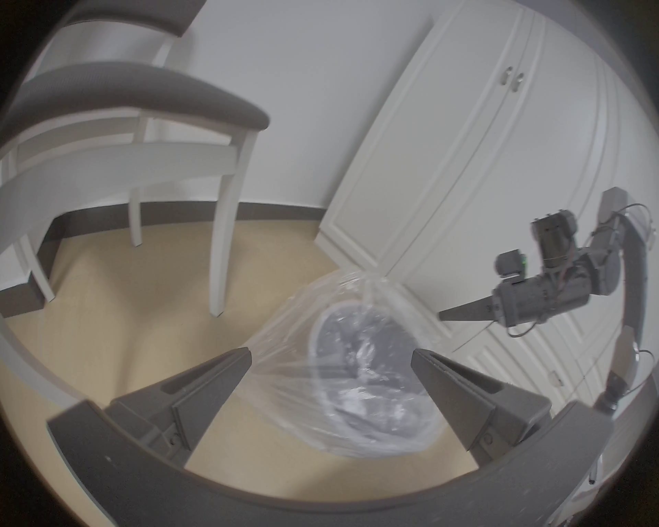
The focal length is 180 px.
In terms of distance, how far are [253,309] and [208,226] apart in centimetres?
42.2

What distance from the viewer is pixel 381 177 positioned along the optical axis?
24.78 inches

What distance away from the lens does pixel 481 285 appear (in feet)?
1.54

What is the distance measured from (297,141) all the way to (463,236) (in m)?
0.75

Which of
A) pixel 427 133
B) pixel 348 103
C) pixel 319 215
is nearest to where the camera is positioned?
pixel 427 133

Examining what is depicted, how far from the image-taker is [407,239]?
24.06 inches

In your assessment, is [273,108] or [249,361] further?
[273,108]

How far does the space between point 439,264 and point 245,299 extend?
633 millimetres

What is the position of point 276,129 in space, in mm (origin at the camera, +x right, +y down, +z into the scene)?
(-204, -525, 573)

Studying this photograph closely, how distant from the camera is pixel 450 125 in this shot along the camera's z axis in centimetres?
43.1

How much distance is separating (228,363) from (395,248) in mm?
657

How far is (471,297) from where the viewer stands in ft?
1.63

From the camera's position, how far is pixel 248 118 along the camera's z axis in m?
0.15

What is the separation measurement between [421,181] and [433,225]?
0.16 metres

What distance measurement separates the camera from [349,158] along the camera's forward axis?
3.105 feet

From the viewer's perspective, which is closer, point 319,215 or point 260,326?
point 260,326

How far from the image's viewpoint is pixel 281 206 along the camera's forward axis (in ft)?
2.86

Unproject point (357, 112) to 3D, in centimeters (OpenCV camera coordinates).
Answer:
(14.2, -77.2, 72.4)

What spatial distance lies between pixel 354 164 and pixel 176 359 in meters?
0.86

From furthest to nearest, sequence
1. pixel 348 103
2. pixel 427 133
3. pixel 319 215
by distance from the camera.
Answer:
pixel 319 215, pixel 348 103, pixel 427 133

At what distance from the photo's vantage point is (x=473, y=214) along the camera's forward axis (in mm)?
455

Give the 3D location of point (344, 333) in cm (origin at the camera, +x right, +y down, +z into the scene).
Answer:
(2.6, 11.5, 28.2)

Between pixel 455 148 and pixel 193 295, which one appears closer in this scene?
pixel 193 295
